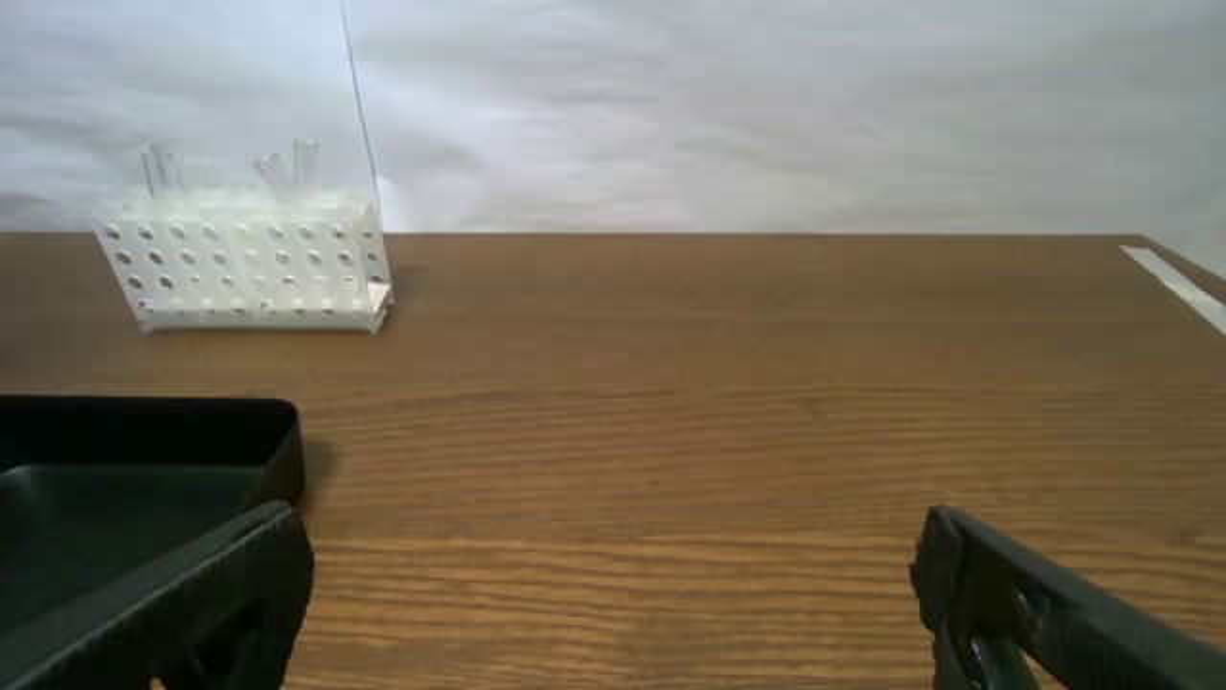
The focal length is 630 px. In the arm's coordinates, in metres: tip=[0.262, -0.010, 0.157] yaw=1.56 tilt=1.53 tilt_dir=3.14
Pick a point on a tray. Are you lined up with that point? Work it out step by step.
Tray: pixel (131, 497)
Where the gripper would land, going straight down: below the picture
Offset right in the picture ~ -0.255 m
Offset up in the picture ~ 0.165 m
Picture right, in the arm's axes = (cos(yaw), sin(yaw)) = (cos(1.56), sin(1.56)) = (0.011, 1.000)
Picture up, in the arm's axes = (-sin(yaw), cos(yaw)) = (-1.000, 0.011)
Move = offset right * picture right + offset up * picture up = -0.255 * (0.011, 1.000) + 0.165 * (-1.000, 0.011) = (-0.168, -0.253) m
Goal = tip + move = (0.262, -0.010) + (-0.168, -0.253) = (0.094, -0.263) m
Length of the move = sqrt((-0.168)**2 + (-0.253)**2) = 0.304 m
Lined up (within 0.02 m)? 0.304 >= 0.02, so no
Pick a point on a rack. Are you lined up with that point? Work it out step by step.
Rack: pixel (246, 257)
Where the gripper would land, going straight down: below the picture
Offset right in the picture ~ -0.260 m
Offset up in the picture ~ 0.328 m
Picture right, in the arm's axes = (cos(yaw), sin(yaw)) = (cos(1.56), sin(1.56)) = (0.011, 1.000)
Picture up, in the arm's axes = (-sin(yaw), cos(yaw)) = (-1.000, 0.011)
Move = offset right * picture right + offset up * picture up = -0.260 * (0.011, 1.000) + 0.328 * (-1.000, 0.011) = (-0.331, -0.256) m
Goal = tip + move = (0.262, -0.010) + (-0.331, -0.256) = (-0.069, -0.266) m
Length of the move = sqrt((-0.331)**2 + (-0.256)**2) = 0.418 m
Lined up (within 0.02 m)? 0.418 >= 0.02, so no
